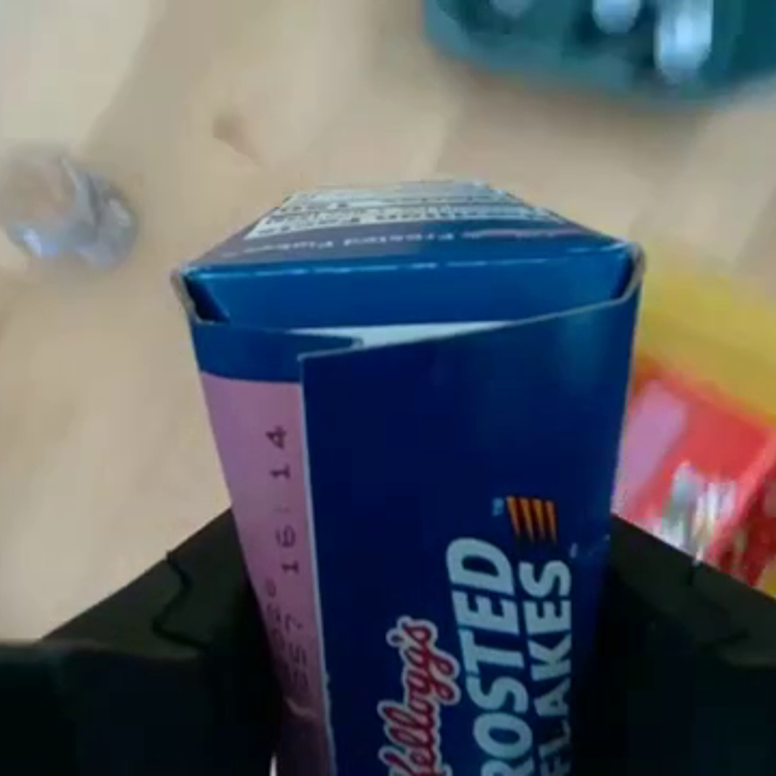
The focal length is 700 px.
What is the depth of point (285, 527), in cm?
6.3
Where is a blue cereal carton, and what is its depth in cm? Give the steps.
Location: (410, 311)
Opposite edges: (227, 479), (611, 479)
Apparent size = 611 - 227 = 384 px
Actual size: about 3.4 cm
Depth = focal length * actual size / apparent size = 700 * 3.4 / 384 = 6.2 cm
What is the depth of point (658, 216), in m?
0.310
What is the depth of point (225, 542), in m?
0.079
